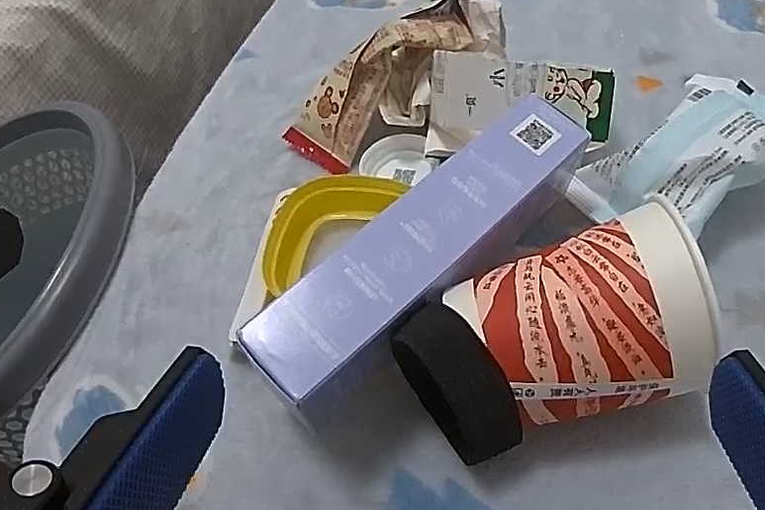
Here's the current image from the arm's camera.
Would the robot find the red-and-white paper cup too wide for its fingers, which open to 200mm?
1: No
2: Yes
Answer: 1: No
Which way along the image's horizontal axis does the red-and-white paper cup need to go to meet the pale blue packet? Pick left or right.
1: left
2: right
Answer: 2: right
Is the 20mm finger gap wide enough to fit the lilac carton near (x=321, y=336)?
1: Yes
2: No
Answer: 2: No
